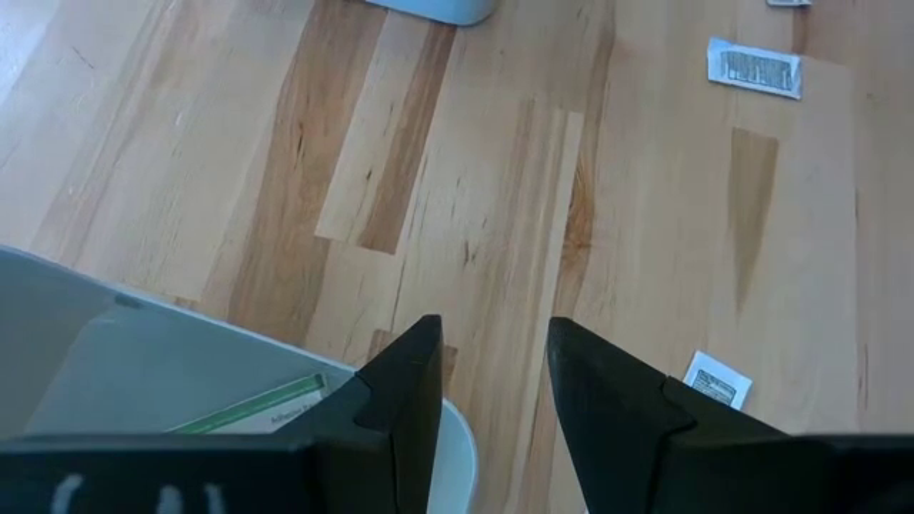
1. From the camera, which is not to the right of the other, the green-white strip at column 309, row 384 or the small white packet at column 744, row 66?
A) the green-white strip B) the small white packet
A
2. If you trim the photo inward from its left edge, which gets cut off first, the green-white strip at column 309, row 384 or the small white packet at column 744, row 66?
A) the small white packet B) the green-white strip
B
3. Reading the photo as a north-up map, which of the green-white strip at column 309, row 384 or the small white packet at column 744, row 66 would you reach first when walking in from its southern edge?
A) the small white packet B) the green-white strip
B
